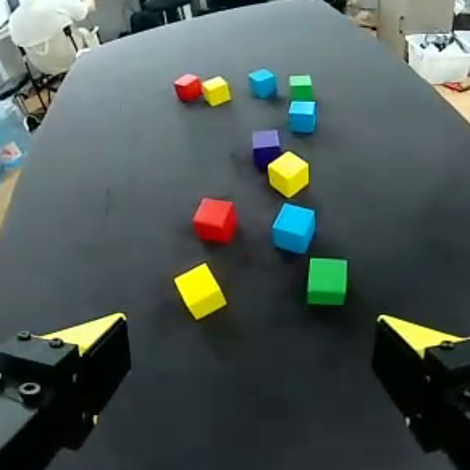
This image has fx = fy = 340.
If you cropped rows off the top of the photo one at a time, which of the purple cube at (268, 139) or the green cube at (328, 273) would disappear first?
[A] the purple cube [B] the green cube
A
If the gripper ignored the item closer to the image's top edge, which of the purple cube at (268, 139) or the green cube at (328, 273) would it pick?
[A] the green cube [B] the purple cube
A
If you stood behind the camera looking the way it points, which hand would be on the side of the green cube at (328, 273): right or left?
[A] left [B] right
B
If I flick the green cube at (328, 273) sideways toward whichever left-or-right border of the image is closest, does it go left or right?
[A] left [B] right
B
A pointer held at the red cube at (214, 217) should indicate the blue cube at (296, 222). Which way in the image does it aim horizontally, left or right?
[A] right [B] left
A
Printing this photo line by line beginning at the top, would the red cube at (214, 217) start printing earlier than the yellow cube at (204, 297)?
[A] yes [B] no
A
